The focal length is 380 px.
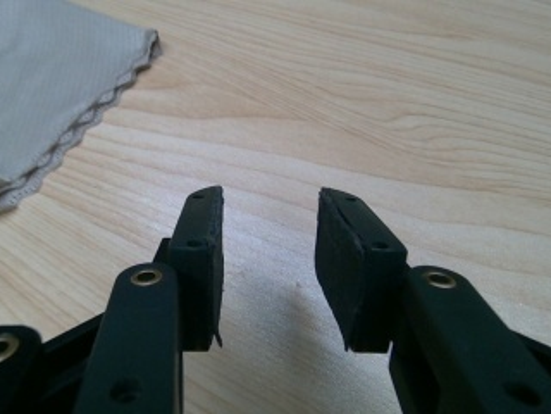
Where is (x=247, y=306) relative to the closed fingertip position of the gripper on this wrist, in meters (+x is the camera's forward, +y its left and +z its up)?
(0.009, 0.008, -0.026)

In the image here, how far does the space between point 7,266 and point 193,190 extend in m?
0.071

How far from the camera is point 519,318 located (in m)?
0.126

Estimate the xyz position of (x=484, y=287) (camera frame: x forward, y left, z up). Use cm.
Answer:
(13.1, -6.9, -2.7)

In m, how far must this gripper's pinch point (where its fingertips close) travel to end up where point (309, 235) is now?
0.028

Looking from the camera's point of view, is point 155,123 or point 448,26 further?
point 448,26

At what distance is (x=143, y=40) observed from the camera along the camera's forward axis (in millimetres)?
189

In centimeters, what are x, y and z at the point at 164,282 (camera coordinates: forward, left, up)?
(6.7, 2.1, -1.4)

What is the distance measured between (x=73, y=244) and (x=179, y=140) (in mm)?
60

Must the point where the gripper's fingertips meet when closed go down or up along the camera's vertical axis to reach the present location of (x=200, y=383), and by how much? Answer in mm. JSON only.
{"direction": "down", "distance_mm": 46}

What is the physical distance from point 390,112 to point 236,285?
105 mm

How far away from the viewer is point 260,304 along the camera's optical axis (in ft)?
0.402

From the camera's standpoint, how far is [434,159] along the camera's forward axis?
0.525 feet

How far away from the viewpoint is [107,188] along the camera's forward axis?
143mm

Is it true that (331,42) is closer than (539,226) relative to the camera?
No

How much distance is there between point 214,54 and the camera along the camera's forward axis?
0.191m

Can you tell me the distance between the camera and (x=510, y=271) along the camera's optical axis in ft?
0.442

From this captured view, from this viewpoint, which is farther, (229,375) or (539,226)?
(539,226)

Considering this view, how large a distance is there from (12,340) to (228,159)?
0.109 metres

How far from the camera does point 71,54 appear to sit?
18.6 cm

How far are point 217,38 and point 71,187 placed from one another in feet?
0.366

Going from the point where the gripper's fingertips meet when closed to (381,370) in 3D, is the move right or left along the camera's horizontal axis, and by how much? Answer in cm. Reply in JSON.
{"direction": "right", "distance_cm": 3.3}

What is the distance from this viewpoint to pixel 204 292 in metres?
0.074

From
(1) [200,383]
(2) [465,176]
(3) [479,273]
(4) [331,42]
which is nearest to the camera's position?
(1) [200,383]

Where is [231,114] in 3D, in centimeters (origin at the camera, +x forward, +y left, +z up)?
(16.8, 2.0, 4.2)

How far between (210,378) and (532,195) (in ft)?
0.449

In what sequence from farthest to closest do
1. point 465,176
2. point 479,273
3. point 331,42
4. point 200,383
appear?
point 331,42 → point 465,176 → point 479,273 → point 200,383
